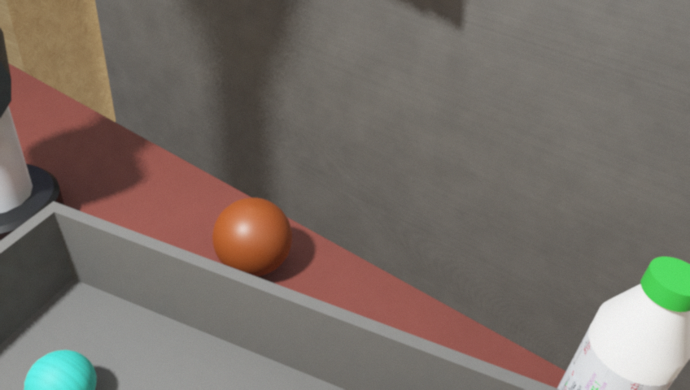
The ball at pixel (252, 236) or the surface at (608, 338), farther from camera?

ball at pixel (252, 236)

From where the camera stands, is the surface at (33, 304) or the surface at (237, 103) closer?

surface at (33, 304)

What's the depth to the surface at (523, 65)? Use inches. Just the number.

26.2

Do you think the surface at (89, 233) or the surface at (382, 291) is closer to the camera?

surface at (89, 233)

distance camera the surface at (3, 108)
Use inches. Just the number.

17.2

